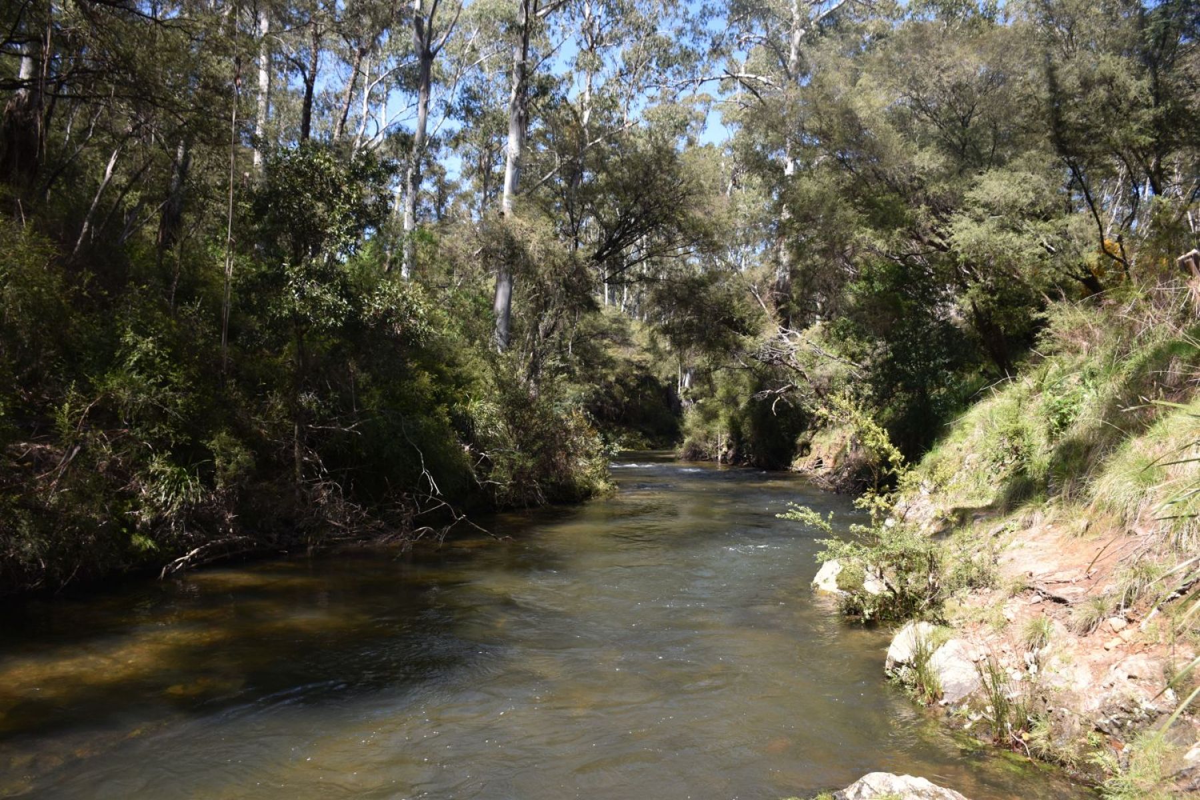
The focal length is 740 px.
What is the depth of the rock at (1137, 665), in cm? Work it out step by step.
Opposite edges: (1111, 667), (1162, 667)
Real size ≈ 30.8 cm
Size in the image = 1162 - 1111 = 51 px
Depth = focal length * real size / size in the image = 740 * 30.8 / 51 = 446.9 cm
